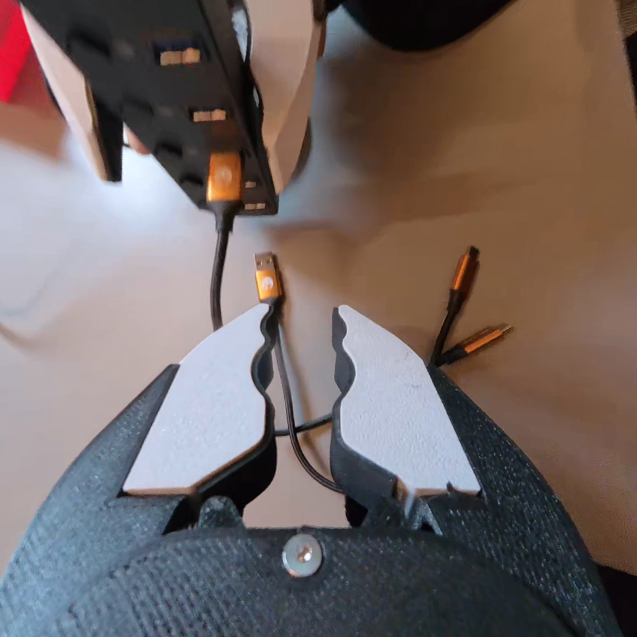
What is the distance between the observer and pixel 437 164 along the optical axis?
0.670ft

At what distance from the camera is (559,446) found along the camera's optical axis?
0.598 feet

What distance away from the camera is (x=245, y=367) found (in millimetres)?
92

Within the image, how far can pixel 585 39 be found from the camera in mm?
200

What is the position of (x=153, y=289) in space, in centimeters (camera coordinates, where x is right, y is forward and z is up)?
(-11.5, 22.1, 1.9)

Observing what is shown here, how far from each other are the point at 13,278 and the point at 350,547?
30.6 centimetres

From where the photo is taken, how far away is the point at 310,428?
7.78 inches

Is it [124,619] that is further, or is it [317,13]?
[317,13]

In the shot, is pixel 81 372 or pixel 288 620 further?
pixel 81 372

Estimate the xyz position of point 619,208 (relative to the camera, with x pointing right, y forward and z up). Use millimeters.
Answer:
(163, 190, 59)

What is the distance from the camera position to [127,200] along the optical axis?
229 mm

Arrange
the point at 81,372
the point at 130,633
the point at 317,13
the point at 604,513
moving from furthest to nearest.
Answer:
1. the point at 81,372
2. the point at 604,513
3. the point at 317,13
4. the point at 130,633

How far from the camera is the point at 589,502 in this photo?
17.8cm

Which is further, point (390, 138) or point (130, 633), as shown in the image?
point (390, 138)

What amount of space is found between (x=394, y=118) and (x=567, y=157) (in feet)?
0.328

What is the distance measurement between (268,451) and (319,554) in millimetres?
26

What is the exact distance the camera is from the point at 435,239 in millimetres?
201

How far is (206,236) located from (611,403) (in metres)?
0.257

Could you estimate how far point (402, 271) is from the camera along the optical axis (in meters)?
0.201

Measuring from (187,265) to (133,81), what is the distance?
128mm

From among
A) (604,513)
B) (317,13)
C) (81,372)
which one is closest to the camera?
(317,13)

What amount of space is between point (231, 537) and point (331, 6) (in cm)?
23.8

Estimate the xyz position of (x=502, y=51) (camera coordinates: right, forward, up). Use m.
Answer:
(0.107, 0.205, 0.156)
